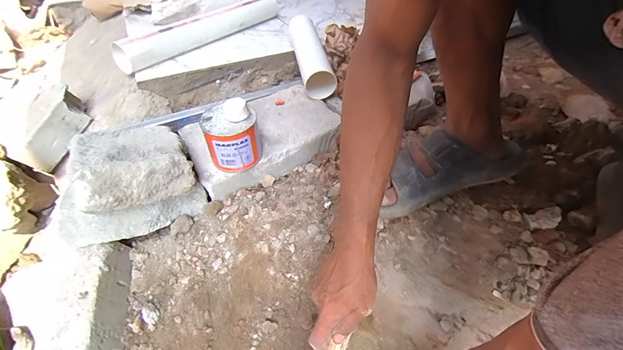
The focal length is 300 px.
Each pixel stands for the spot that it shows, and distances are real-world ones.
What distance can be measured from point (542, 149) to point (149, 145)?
0.705 metres

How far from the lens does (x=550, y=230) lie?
0.447 m

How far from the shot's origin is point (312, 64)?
2.573ft

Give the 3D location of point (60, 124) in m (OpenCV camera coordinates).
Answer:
(-0.555, -0.111, 0.672)

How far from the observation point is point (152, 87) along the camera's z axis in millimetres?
764

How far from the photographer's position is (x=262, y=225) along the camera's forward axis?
1.748ft

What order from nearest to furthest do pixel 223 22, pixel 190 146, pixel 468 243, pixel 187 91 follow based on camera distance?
pixel 468 243, pixel 190 146, pixel 187 91, pixel 223 22

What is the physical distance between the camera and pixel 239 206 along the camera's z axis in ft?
1.841

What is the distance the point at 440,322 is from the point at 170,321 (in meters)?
0.405

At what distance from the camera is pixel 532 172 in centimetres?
52.5

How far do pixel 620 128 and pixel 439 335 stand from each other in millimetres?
494

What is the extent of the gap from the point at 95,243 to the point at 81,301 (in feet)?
0.302

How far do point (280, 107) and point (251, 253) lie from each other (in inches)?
13.91

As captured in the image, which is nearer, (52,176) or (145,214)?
(145,214)

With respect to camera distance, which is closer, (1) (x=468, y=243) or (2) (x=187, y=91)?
(1) (x=468, y=243)

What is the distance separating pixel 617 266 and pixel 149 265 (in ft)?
1.951

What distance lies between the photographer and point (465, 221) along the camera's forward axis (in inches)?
18.66

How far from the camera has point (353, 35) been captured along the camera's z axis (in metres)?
0.776

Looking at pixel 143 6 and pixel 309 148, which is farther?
pixel 143 6

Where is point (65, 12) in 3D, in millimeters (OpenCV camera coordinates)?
(-1131, -750, 1397)

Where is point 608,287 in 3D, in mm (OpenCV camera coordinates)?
(171, 64, 175)

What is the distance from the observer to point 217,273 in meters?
0.498

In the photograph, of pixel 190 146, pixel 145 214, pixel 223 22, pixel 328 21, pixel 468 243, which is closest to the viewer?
pixel 468 243
